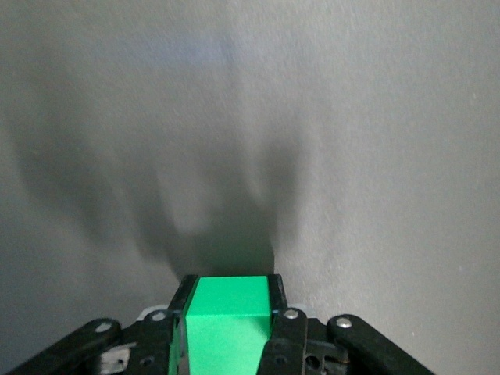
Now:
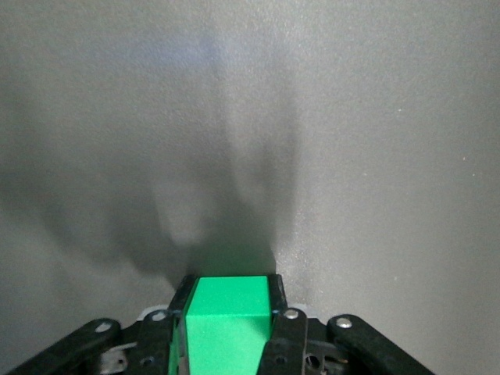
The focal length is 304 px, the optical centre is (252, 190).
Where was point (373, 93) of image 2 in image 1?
[448, 81]
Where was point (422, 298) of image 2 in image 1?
[489, 292]
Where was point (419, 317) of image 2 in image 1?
[484, 312]
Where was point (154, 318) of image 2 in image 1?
on the gripper
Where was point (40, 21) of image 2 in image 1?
[135, 18]
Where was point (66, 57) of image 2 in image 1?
[156, 50]
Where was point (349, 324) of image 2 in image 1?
on the gripper
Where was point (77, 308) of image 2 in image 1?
[151, 287]
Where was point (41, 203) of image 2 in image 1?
[125, 187]
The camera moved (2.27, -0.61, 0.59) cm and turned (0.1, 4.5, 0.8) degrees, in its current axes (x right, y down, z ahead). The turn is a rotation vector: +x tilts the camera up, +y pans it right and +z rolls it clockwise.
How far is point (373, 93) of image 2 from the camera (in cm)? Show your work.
Match in image 1: (448, 81)
Lens distortion: small
Corrected for the turn = (448, 81) rotated by (-0.1, -4.5, -0.8) degrees = (414, 84)
Disparity in x = 414 - 373 = 41 px
Pixels from centre = 414 - 252 = 162 px
Depth = (focal length * move right - pixels from centre * move ahead) / disparity = (304 * 2.27 - 162 * 0.59) / 41 = (690.08 - 95.58) / 41 = 594.5 / 41 = 14.5 cm
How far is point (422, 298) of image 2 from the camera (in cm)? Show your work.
Match in image 1: (489, 292)
Lens distortion: small
Corrected for the turn = (489, 292) rotated by (-0.1, -4.5, -0.8) degrees = (454, 284)
Disparity in x = 454 - 422 = 32 px
Pixels from centre = 454 - 252 = 202 px
Depth = (focal length * move right - pixels from centre * move ahead) / disparity = (304 * 2.27 - 202 * 0.59) / 32 = (690.08 - 119.18) / 32 = 570.9 / 32 = 17.8 cm
